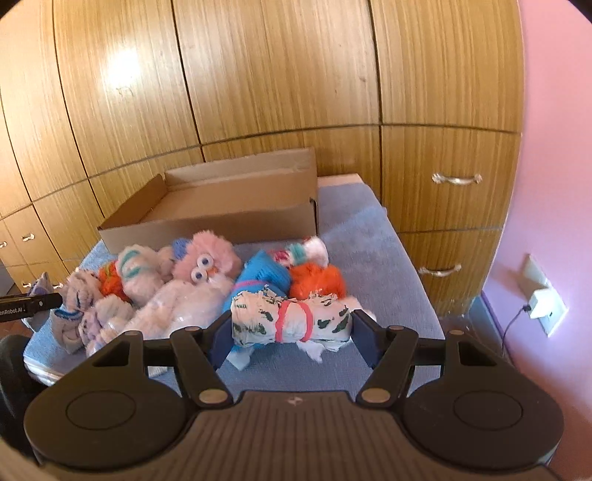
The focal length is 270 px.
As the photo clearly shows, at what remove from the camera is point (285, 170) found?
50.0 cm

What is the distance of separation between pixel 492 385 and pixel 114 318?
25.2cm

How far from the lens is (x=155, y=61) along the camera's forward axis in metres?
0.395

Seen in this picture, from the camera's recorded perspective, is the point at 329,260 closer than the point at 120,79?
Yes

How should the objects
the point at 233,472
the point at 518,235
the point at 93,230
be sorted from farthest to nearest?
the point at 93,230
the point at 518,235
the point at 233,472

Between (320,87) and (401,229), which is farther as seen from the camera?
(401,229)

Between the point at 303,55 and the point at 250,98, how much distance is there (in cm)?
12.4

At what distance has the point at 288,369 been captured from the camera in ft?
0.614

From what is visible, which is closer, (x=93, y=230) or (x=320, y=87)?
(x=320, y=87)

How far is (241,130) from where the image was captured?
1.568ft

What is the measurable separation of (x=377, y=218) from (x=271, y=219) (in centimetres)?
12.9

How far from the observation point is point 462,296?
66.2cm

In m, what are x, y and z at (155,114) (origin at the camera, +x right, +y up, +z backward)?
(-0.290, 0.285, -0.469)

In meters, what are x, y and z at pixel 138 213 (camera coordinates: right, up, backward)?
(-0.283, 0.070, -0.438)

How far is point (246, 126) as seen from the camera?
0.472 m

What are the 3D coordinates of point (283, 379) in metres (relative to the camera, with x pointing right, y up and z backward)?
(-0.009, -0.090, -0.181)

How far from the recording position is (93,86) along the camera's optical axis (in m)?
0.421

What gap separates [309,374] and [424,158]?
448 mm

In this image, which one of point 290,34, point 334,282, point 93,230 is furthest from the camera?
point 93,230

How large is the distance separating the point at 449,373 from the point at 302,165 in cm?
47.5

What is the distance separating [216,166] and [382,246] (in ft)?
1.226

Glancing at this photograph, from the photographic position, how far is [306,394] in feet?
0.190

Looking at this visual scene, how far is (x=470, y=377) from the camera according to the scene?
56 mm
